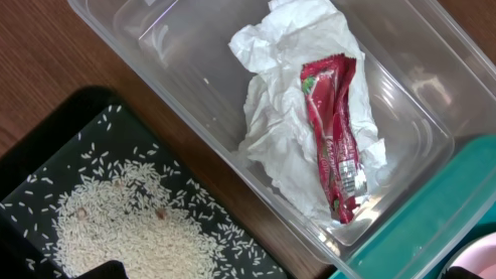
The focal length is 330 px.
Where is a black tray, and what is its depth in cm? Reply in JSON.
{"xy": [94, 116], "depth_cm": 30.6}
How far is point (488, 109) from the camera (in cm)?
27.1
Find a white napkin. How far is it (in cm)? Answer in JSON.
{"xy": [301, 35], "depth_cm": 29.1}
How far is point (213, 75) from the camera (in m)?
0.32
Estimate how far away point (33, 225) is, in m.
0.30
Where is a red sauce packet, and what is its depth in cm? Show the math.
Pixel: (328, 74)
Edge pixels: (327, 57), (341, 222)
Apparent size = sqrt((341 - 327)**2 + (222 - 57)**2) = 166 px
Physical size ~ 13.7 cm
Depth = focal length * physical size / apparent size = 330 * 13.7 / 166 = 27.2 cm
